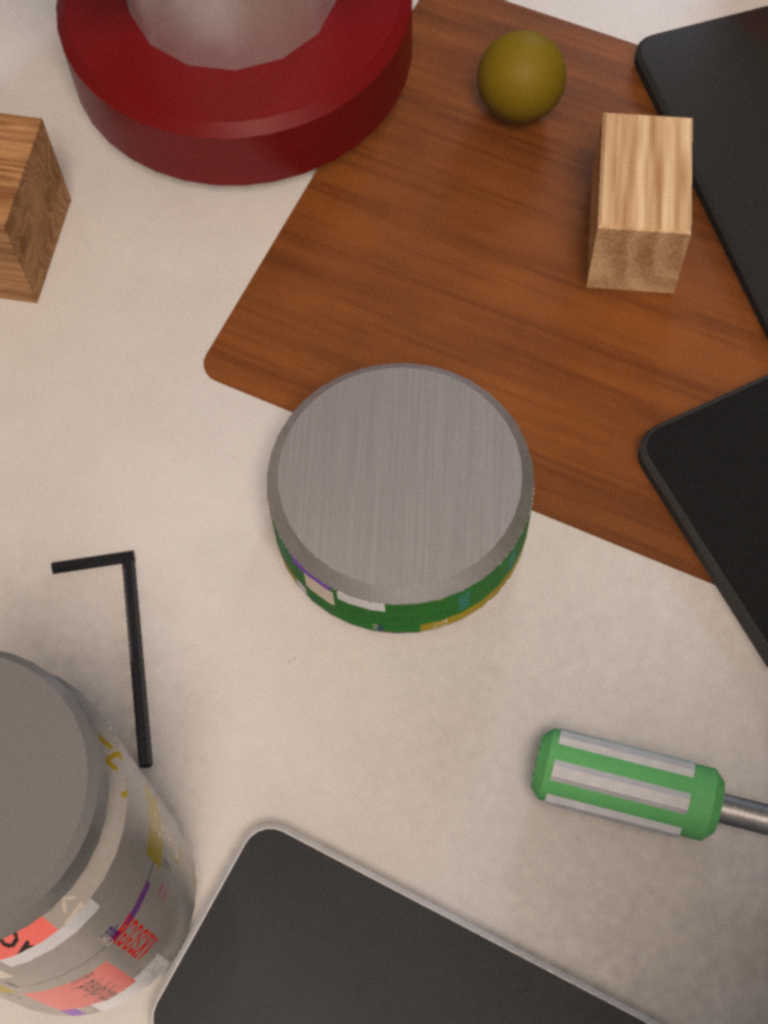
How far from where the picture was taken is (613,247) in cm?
49.2

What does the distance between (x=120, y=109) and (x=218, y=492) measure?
0.148 meters

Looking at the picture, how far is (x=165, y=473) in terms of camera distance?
0.489m

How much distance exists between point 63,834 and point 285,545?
0.519 feet

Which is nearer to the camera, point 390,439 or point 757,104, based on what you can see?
point 390,439

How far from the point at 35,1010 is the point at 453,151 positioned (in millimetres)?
337

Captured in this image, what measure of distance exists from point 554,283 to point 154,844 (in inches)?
10.26

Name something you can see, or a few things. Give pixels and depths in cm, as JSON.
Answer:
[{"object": "screwdriver", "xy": [638, 787], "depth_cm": 41.6}, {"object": "ball", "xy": [521, 76], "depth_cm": 52.0}]

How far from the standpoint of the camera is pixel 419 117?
55.1 cm

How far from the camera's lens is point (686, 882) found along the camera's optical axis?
0.428 metres

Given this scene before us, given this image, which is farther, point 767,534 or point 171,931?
point 767,534

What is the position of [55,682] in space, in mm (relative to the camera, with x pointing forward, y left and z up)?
(316, 73, -38)

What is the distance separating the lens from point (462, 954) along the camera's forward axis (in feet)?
1.354

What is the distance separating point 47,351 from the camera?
0.511m

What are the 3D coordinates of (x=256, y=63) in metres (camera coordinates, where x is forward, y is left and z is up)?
(0.518, 0.046, 0.163)

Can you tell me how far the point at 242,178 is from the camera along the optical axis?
1.740 ft

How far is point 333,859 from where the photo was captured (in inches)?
16.73

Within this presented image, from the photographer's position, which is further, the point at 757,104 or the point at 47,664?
the point at 757,104
